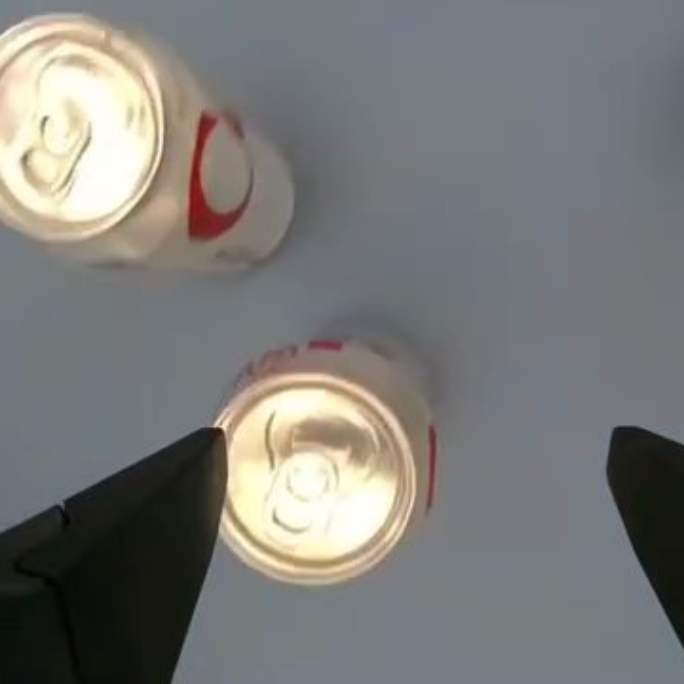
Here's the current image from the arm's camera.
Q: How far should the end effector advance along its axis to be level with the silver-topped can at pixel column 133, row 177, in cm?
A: 7.3 centimetres
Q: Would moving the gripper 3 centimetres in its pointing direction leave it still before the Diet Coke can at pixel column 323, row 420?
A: yep
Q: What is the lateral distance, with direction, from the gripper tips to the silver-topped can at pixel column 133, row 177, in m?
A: left by 0.071 metres
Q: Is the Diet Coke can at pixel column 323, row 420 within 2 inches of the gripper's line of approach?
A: yep
